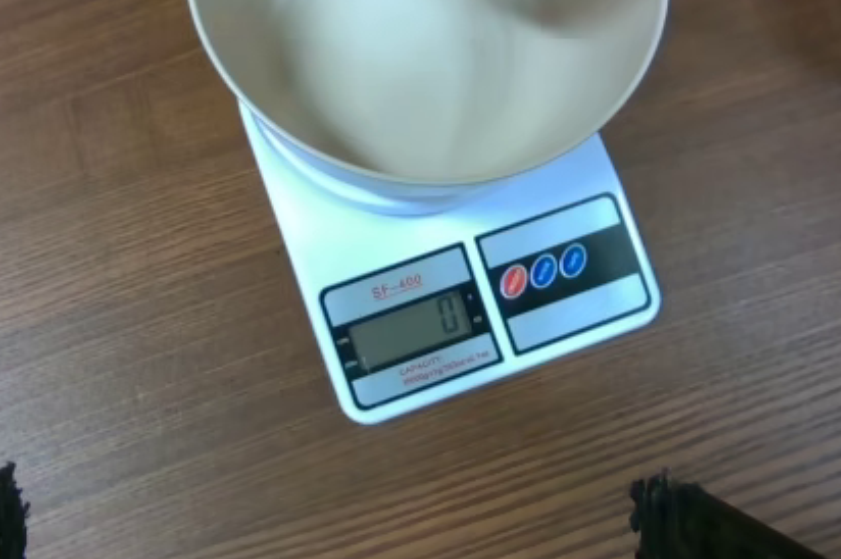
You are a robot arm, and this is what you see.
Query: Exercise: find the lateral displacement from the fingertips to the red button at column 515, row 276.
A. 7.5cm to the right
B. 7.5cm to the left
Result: A
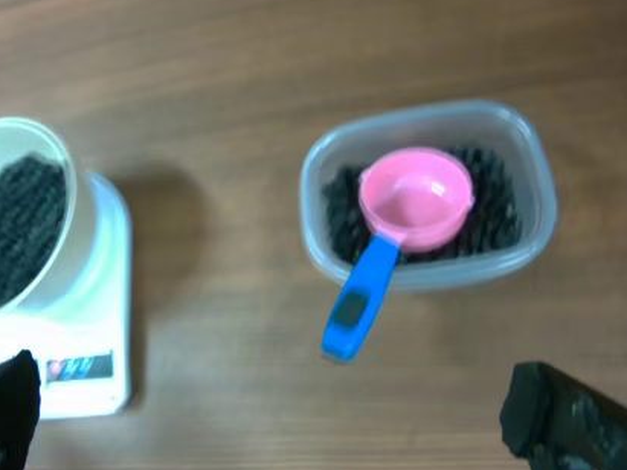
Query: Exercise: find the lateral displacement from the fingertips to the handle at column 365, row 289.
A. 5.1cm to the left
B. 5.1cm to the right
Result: B
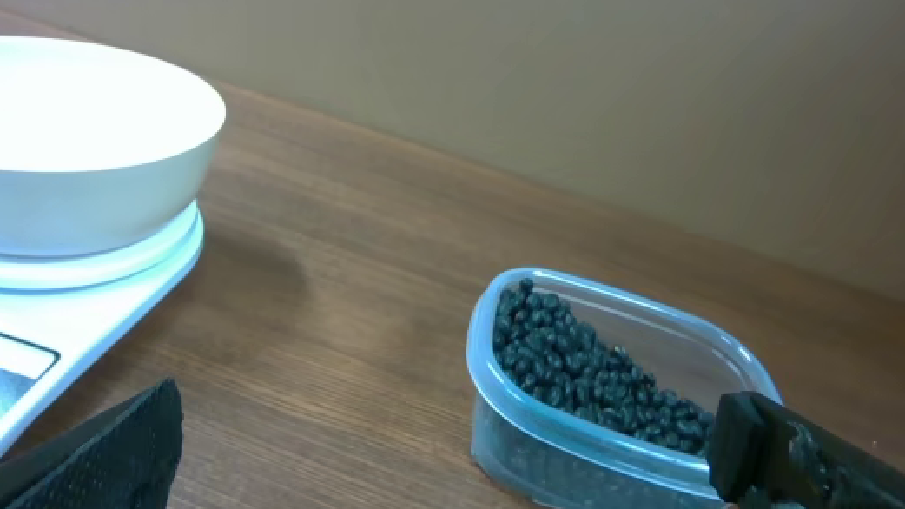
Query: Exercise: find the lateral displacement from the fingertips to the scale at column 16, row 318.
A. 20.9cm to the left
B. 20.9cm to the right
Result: A
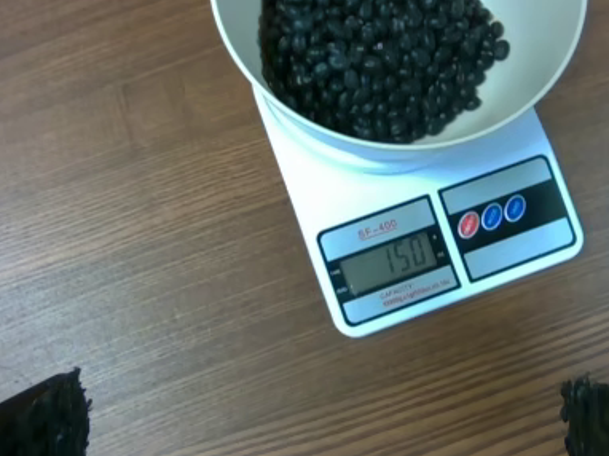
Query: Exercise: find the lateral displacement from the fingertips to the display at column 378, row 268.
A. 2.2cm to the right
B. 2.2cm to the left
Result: A
